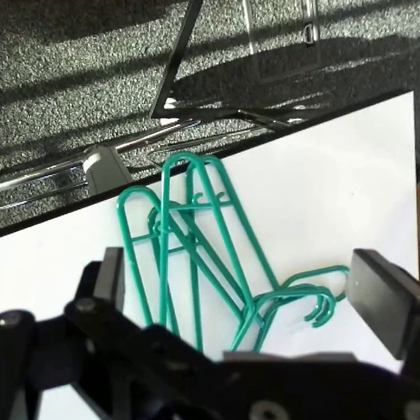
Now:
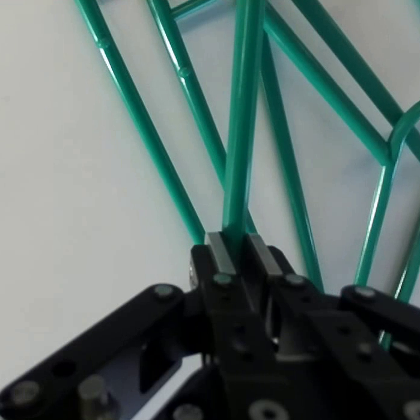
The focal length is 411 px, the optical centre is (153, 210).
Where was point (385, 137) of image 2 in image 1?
[240, 309]
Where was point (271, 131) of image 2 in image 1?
[193, 301]
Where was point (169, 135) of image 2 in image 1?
[148, 297]
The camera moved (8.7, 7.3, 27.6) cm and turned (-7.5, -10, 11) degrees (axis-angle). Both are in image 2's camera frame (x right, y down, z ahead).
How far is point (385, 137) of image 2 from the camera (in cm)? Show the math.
Same point in image 1: (240, 309)
Lens distortion: small
Corrected for the turn = (240, 309) rotated by (7.5, 10, -11) degrees = (329, 232)
Disparity in y = 232 - 137 = 95 px
Pixels from centre = 232 - 210 = 22 px
Depth = (focal length × move down - pixels from centre × move ahead) / disparity = (411 × 7.3 - 22 × 27.6) / 95 = (3000.3 - 607.2) / 95 = 2393.1 / 95 = 25.2 cm
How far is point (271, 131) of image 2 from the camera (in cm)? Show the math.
Same point in image 1: (193, 301)
Lens distortion: small
Corrected for the turn = (193, 301) rotated by (7.5, 10, -11) degrees = (278, 232)
Disparity in y = 232 - 131 = 101 px
Pixels from centre = 232 - 210 = 22 px
Depth = (focal length × move down - pixels from centre × move ahead) / disparity = (411 × 7.3 - 22 × 27.6) / 101 = (3000.3 - 607.2) / 101 = 2393.1 / 101 = 23.7 cm
